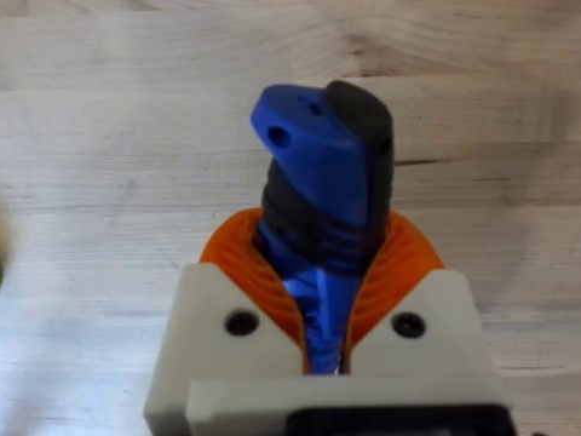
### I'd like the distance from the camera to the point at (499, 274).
Approximately 33.3 cm

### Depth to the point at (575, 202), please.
Approximately 31.2 cm

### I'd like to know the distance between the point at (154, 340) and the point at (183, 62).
Approximately 22.4 cm

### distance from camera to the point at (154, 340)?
Approximately 37.6 cm

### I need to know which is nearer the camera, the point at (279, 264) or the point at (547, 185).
The point at (279, 264)

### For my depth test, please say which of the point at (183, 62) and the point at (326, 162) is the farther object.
The point at (183, 62)

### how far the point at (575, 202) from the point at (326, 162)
Approximately 26.9 cm

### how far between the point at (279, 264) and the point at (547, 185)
Approximately 25.2 cm

